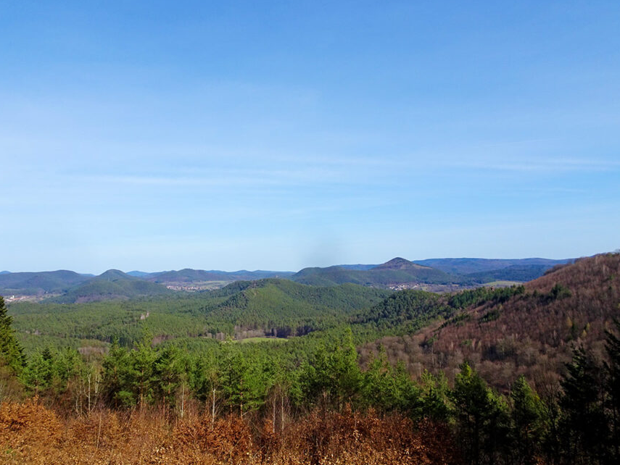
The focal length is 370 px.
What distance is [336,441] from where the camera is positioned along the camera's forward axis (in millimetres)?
11843

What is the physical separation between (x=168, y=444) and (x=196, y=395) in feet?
76.5

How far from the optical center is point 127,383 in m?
26.7

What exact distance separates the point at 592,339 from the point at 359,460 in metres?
90.4

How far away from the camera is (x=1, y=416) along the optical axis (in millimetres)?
14593

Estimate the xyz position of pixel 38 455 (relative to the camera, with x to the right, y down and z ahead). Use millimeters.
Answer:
(-7376, 6071, 9405)

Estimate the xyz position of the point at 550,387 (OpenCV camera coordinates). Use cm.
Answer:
(2383, 1564, 3733)

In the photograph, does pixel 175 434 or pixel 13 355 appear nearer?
pixel 175 434

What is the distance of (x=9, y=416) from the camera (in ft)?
47.6

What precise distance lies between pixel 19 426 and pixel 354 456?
49.9 feet

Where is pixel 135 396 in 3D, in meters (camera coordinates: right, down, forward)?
(-13.20, 12.41, 26.59)

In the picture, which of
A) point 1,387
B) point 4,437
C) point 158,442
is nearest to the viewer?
point 158,442

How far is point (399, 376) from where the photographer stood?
32.2m

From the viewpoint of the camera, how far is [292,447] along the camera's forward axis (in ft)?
34.1

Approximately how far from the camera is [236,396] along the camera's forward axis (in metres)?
25.2

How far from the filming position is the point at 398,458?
8444 mm

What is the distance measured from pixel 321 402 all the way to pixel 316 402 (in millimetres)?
1224

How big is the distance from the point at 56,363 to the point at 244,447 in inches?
1111

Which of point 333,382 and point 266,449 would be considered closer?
point 266,449

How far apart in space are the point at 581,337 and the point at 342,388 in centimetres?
7695

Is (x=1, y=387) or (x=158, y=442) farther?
(x=1, y=387)

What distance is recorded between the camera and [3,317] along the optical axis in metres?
24.3

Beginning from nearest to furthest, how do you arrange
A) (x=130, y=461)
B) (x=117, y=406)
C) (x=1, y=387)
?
1. (x=130, y=461)
2. (x=1, y=387)
3. (x=117, y=406)
